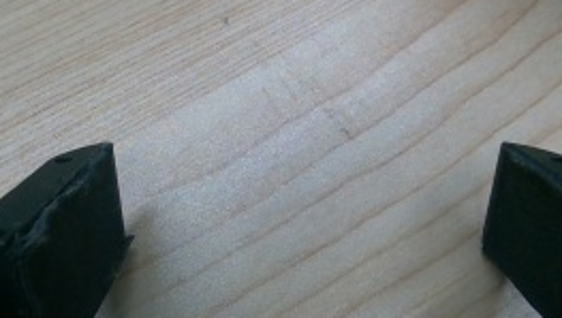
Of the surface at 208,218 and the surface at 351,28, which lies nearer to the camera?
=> the surface at 208,218
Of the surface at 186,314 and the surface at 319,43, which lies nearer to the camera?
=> the surface at 186,314
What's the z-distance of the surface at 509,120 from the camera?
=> 114 mm
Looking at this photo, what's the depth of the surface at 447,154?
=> 110 mm
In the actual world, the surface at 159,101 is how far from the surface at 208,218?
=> 34 mm
